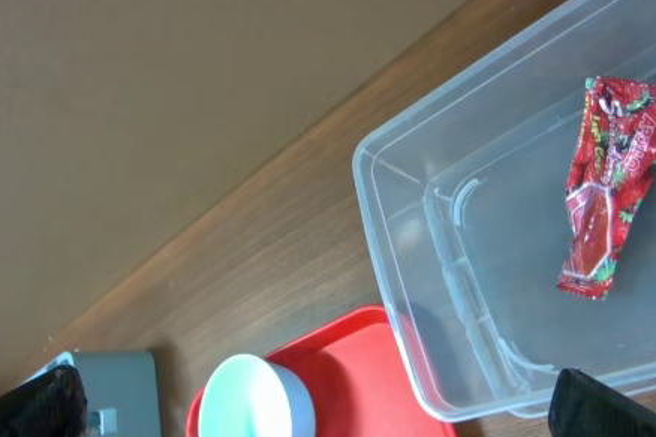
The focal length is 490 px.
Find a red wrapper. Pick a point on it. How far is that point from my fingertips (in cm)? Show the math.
Where the fingertips would meet: at (316, 391), depth ~ 9.5 cm
Red wrapper: at (629, 107), depth ~ 29.5 cm
Forward = object depth - fingertip depth = 29.5 - 9.5 = 20.0 cm
Right of the fingertips ~ 19.1 cm
Down from the fingertips ~ -10.0 cm
Straight-line distance = sqrt(forward**2 + right**2 + down**2) = sqrt(20.0**2 + 19.1**2 + (-10.0)**2) = 29.4 cm
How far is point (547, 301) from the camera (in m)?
0.32
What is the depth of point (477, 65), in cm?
28.8
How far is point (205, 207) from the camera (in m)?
0.60
